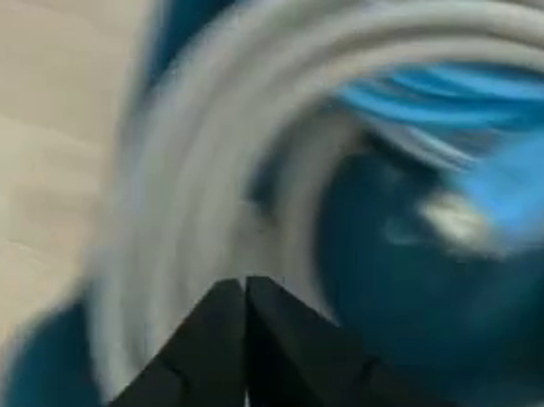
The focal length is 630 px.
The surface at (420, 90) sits 7.0 inches from the camera.
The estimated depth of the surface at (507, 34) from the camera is 6.5 inches.
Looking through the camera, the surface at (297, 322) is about 3.4 inches away.
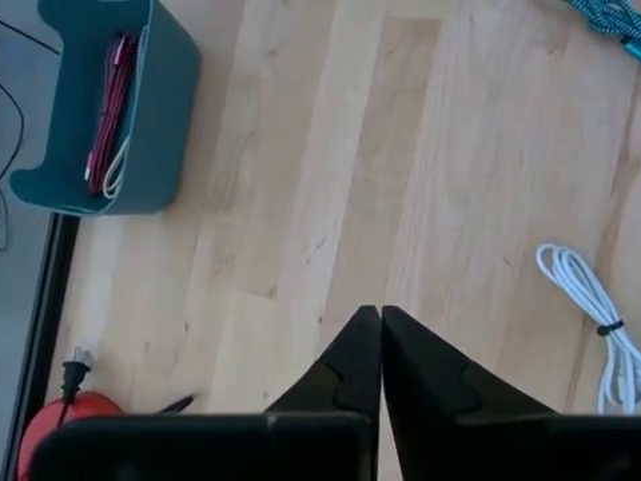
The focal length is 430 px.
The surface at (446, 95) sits 13.1 inches from the camera.
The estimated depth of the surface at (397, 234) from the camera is 13.4 inches.
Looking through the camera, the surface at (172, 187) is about 16.5 inches away.
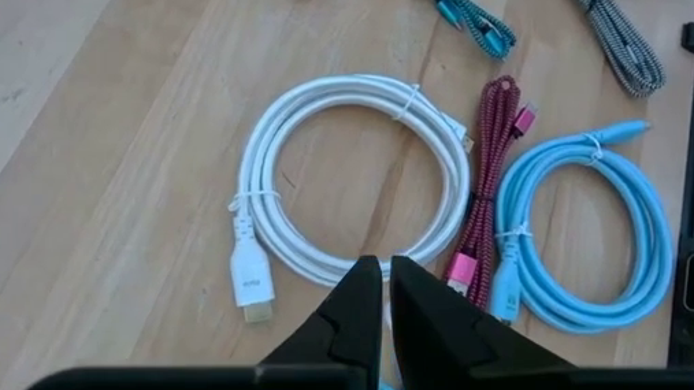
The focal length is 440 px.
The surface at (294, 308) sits 9.5 inches from the camera.
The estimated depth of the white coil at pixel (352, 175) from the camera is 10.5 inches.
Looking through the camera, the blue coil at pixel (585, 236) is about 12.1 inches away.
